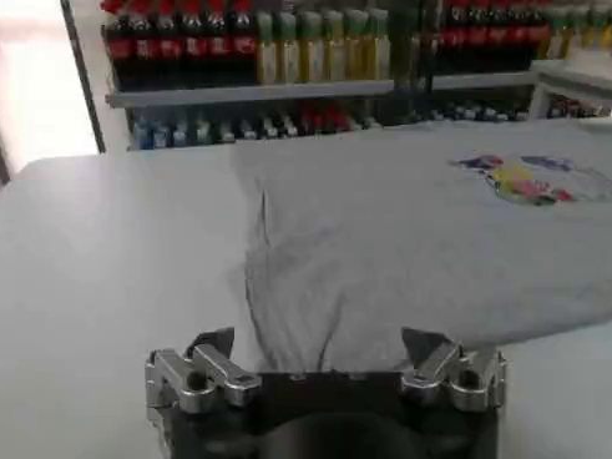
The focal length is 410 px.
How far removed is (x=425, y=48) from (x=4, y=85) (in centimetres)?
162.8

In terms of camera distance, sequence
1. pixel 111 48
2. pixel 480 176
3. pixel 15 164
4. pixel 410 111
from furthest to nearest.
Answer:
1. pixel 15 164
2. pixel 410 111
3. pixel 111 48
4. pixel 480 176

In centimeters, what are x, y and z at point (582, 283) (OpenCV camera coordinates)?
(19.6, 3.9, 29.6)

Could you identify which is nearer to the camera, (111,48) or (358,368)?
(358,368)

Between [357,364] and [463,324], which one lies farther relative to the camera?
[463,324]

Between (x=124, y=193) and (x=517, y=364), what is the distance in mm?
388

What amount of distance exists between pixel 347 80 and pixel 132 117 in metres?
0.785

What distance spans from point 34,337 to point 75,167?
0.984 ft

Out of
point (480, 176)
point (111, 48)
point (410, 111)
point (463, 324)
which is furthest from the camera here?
point (410, 111)

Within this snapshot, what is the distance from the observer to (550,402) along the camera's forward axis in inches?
8.44

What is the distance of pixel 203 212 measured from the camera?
39.6cm

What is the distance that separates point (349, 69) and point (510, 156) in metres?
0.888

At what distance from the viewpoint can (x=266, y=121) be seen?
55.38 inches

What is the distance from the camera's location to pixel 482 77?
1.383 metres

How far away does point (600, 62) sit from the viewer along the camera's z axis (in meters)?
1.140

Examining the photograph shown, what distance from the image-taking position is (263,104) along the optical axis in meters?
1.481

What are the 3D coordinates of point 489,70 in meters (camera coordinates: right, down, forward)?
(0.610, -0.530, 1.385)

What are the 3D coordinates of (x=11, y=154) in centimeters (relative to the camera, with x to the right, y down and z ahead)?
(-128.8, -33.0, 174.4)

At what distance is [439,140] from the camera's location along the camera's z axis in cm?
57.2

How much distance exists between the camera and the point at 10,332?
25.8cm

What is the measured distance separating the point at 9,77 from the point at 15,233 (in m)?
1.675

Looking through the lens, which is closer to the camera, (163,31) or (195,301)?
(195,301)

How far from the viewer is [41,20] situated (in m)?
1.538
